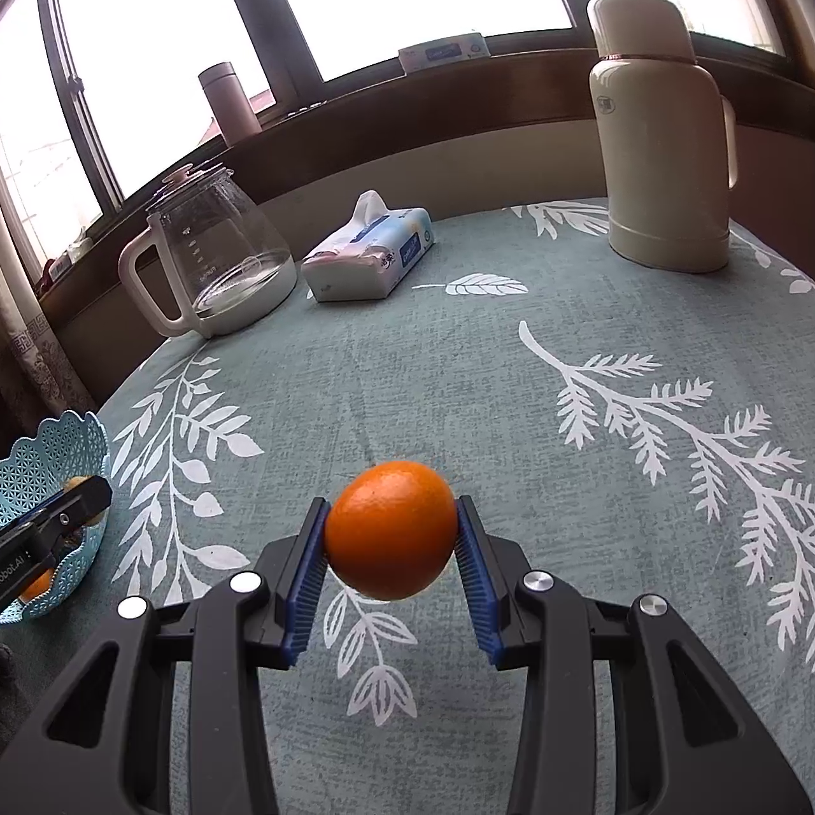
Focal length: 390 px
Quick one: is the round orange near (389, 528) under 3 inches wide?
yes
